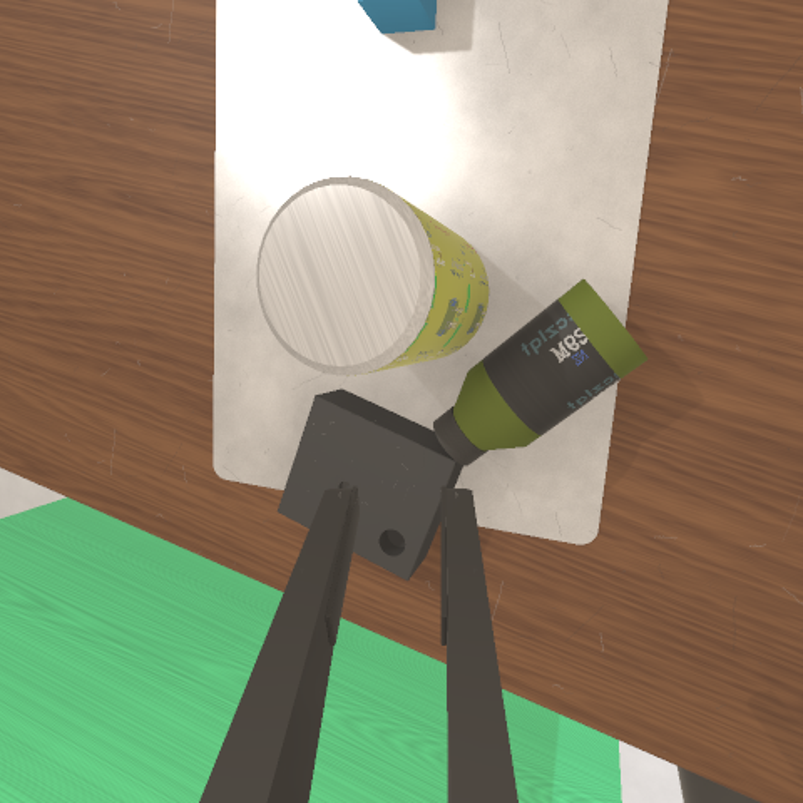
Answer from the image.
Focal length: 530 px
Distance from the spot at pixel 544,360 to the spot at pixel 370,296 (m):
0.09
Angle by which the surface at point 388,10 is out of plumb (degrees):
0
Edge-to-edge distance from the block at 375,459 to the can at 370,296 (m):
0.03
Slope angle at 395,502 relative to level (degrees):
0
